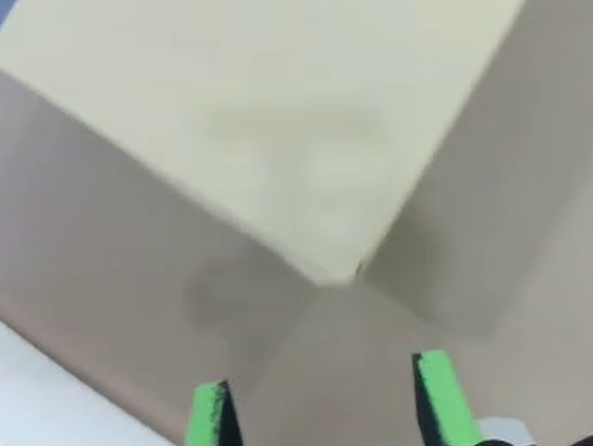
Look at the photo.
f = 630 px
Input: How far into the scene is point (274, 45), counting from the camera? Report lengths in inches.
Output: 10.9 inches.
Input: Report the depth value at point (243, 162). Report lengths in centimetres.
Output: 28.1 centimetres.
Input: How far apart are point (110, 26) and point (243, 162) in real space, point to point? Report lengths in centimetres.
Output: 9.1 centimetres.
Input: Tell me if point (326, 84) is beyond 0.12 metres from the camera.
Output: Yes.
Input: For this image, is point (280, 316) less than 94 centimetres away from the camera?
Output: Yes.
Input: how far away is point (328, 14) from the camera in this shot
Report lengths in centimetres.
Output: 27.6 centimetres.
